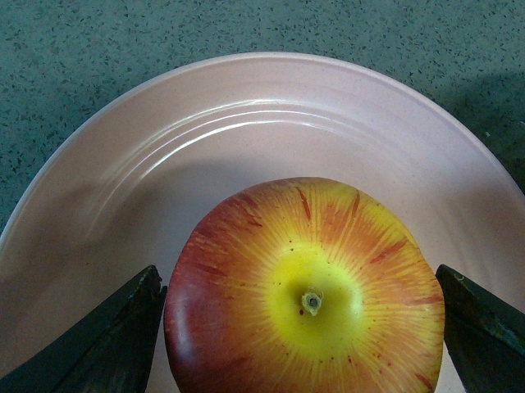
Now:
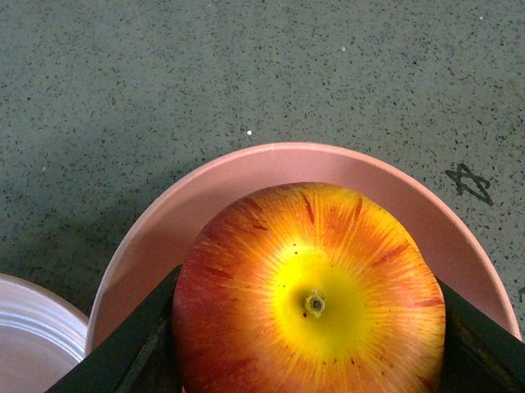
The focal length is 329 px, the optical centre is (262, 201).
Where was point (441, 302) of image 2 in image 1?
on the gripper
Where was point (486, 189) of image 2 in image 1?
out of view
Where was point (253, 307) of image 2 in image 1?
moved
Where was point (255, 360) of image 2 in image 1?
moved
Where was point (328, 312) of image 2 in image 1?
moved
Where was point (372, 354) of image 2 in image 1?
moved
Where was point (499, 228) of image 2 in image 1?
out of view
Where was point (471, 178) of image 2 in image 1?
out of view
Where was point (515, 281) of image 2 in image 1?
out of view
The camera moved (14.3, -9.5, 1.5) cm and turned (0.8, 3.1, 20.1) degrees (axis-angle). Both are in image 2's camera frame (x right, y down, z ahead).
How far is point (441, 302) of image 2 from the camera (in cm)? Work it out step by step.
In image 1: it moves with the camera, so can't triangulate
Estimated depth ≈ 7.1 cm
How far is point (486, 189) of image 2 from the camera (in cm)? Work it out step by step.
In image 1: out of view, so can't triangulate
Estimated depth ≈ 18.2 cm
